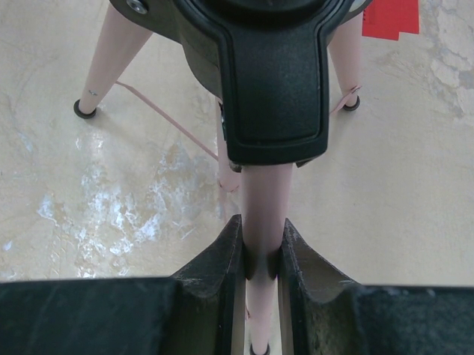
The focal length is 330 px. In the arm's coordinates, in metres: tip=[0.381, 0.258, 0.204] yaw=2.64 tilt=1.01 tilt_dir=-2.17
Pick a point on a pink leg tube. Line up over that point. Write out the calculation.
Pink leg tube: pixel (266, 180)
Spot straight below the gripper: (233, 244)
Gap right in the image ≈ -0.007 m (measured parallel to the ground, though from here the point appears right of the landing spot)
Gap up in the image ≈ 0.015 m
Image right, in the arm's axes = (cos(yaw), sin(yaw)) = (cos(2.64), sin(2.64)) = (-0.877, 0.481)
Image up, in the arm's axes = (-sin(yaw), cos(yaw)) = (-0.481, -0.877)
Move = gap right × image right + gap up × image up = -0.007 × (-0.877, 0.481) + 0.015 × (-0.481, -0.877) = (-0.001, -0.017) m
Goal = tip + move = (0.381, 0.258) + (-0.001, -0.017) = (0.380, 0.241) m
Distance to move = √((-0.001)² + (-0.017)²) = 0.017 m
Lined up already (within 0.02 m)? 0.017 < 0.02, so yes
